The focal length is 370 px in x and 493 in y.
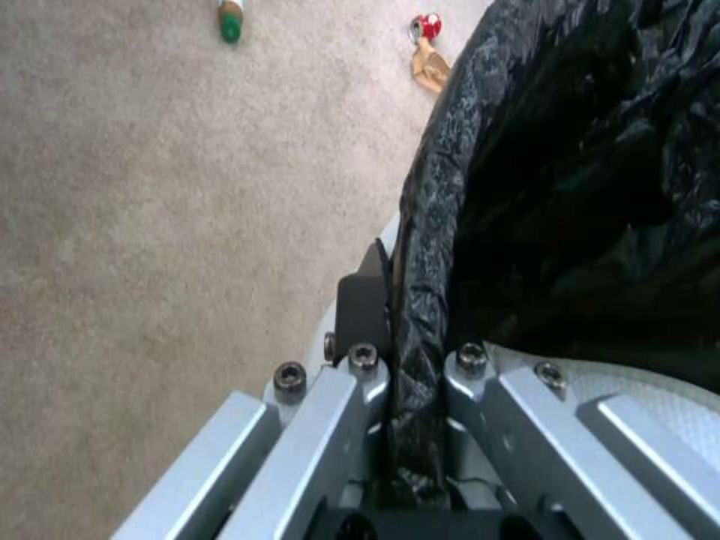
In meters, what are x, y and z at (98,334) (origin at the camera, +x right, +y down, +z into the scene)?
(-0.309, 0.058, 0.432)

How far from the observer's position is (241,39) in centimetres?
77.4

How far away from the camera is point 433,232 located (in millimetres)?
102

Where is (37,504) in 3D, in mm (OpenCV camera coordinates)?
(-310, 170, 351)

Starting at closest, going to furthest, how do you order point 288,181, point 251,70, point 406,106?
point 288,181, point 251,70, point 406,106

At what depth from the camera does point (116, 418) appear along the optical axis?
16.06 inches

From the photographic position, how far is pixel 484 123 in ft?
0.372

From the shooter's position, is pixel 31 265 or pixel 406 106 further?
pixel 406 106

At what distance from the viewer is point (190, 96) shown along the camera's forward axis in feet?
2.129

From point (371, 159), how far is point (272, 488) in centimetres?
77.7

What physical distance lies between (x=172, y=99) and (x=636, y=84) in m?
0.666

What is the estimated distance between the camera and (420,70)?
1019 millimetres

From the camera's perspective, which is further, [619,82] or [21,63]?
[21,63]

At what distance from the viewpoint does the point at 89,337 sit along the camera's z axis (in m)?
0.427

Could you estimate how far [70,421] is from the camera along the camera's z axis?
387 mm

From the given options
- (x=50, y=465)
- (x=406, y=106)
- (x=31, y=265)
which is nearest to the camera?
(x=50, y=465)

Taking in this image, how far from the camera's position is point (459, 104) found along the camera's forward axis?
112mm

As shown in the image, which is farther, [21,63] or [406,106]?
[406,106]

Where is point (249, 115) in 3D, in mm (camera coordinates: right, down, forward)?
(-209, -219, 696)

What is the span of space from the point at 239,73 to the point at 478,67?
0.716 meters

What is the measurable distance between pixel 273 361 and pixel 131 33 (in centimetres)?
51.5

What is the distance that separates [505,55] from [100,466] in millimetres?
466
